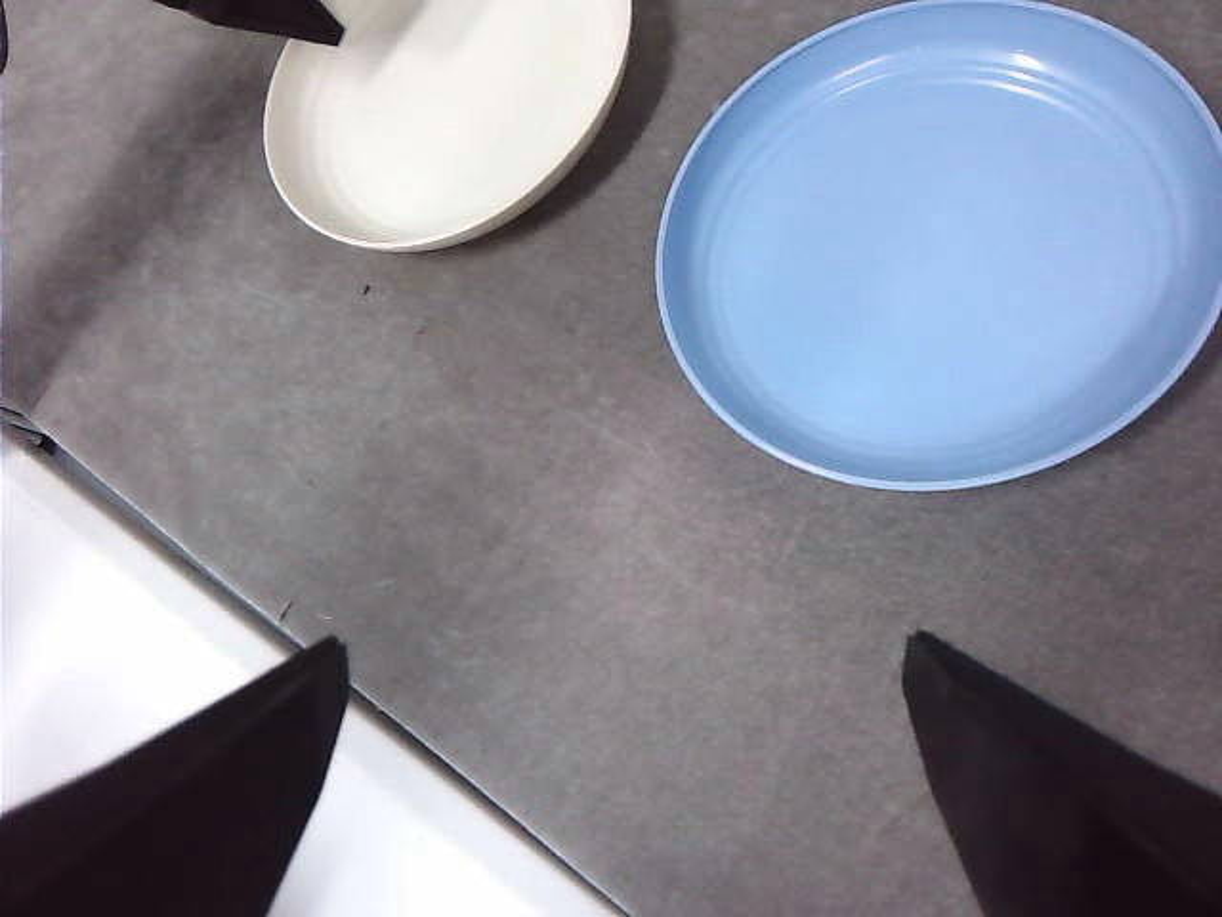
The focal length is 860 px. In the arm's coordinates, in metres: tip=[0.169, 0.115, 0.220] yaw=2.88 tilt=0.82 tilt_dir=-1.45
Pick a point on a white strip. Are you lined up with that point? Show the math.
White strip: at (113, 650)
Going straight down, the gripper lands at: (835, 745)
Gap right in the image ≈ -0.330 m
Gap up in the image ≈ 0.044 m
Image right, in the arm's axes = (cos(yaw), sin(yaw)) = (cos(2.88), sin(2.88)) = (-0.966, 0.259)
Image up, in the arm's axes = (-sin(yaw), cos(yaw)) = (-0.259, -0.966)
Move = gap right · image right + gap up · image up = -0.330 · (-0.966, 0.259) + 0.044 · (-0.259, -0.966) = (0.307, -0.128) m
Target = tip + move = (0.169, 0.115) + (0.307, -0.128) = (0.476, -0.013) m
Distance to move = √(0.307² + (-0.128)²) = 0.333 m
Lined up (within 0.02 m)? 0.333 ≥ 0.02, so no
